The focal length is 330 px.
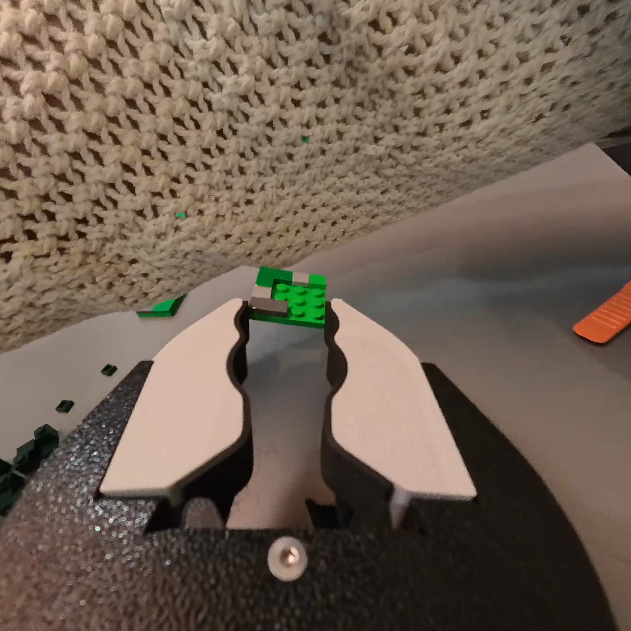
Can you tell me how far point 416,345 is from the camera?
211 millimetres

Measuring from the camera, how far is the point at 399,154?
0.14 metres

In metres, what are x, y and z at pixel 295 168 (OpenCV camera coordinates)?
(-0.008, -0.055, 0.128)

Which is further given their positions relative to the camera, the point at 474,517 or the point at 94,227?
the point at 94,227

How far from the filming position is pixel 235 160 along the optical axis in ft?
0.39

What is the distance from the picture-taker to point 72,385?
0.22 metres

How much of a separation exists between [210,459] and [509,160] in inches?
6.67

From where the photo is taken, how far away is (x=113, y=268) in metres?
0.12

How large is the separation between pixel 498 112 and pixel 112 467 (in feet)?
0.55

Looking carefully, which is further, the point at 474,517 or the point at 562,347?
the point at 562,347

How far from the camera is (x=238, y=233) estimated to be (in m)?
0.14

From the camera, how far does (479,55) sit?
121mm

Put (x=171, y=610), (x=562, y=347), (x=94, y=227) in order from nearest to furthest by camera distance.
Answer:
(x=171, y=610)
(x=94, y=227)
(x=562, y=347)

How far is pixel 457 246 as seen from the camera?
10.97 inches

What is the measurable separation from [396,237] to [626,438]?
0.20 m

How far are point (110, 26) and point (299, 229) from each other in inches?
3.46

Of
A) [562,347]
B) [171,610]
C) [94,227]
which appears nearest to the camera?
[171,610]

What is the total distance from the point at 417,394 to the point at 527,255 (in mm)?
222

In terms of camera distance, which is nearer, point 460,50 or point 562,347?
point 460,50

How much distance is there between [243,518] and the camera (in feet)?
0.49

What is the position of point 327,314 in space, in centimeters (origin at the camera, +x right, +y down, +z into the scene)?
(0.4, 0.0, 12.1)

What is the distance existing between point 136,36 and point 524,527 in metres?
0.15

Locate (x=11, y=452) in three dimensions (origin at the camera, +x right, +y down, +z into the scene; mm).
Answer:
(-187, 85, 185)
